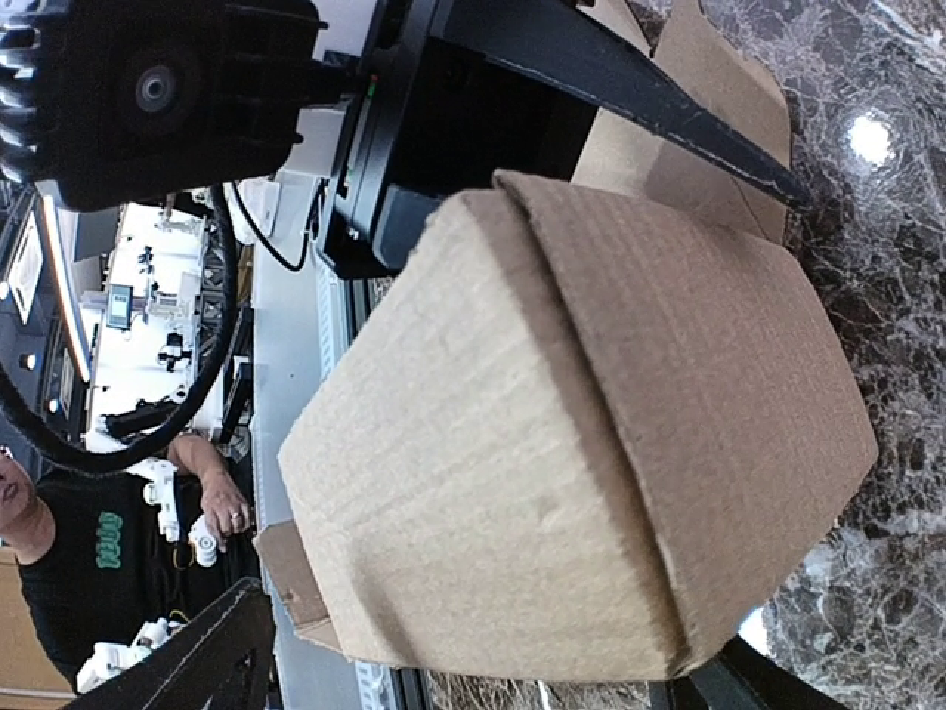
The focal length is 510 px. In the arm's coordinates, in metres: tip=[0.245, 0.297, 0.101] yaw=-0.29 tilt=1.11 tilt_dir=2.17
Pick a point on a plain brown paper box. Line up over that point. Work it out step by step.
Plain brown paper box: at (589, 432)
Spot straight below the gripper: (701, 541)
Gap right in the image ≈ 0.049 m, after correcting for the viewing angle (in raw pixels, the point is left of the landing spot)
Gap up in the image ≈ 0.036 m
Image right, in the arm's axes = (cos(yaw), sin(yaw)) = (cos(-0.29), sin(-0.29)) = (0.958, -0.286)
Image up, in the arm's axes = (-sin(yaw), cos(yaw)) = (0.286, 0.958)
Move = gap right × image right + gap up × image up = 0.049 × (0.958, -0.286) + 0.036 × (0.286, 0.958) = (0.057, 0.020) m
New position = tip + move = (0.245, 0.297) + (0.057, 0.020) = (0.302, 0.317) m
Length of the move = √(0.057² + 0.020²) = 0.060 m
Lined up before the move (within 0.02 m)? 0.060 ≥ 0.02, so no
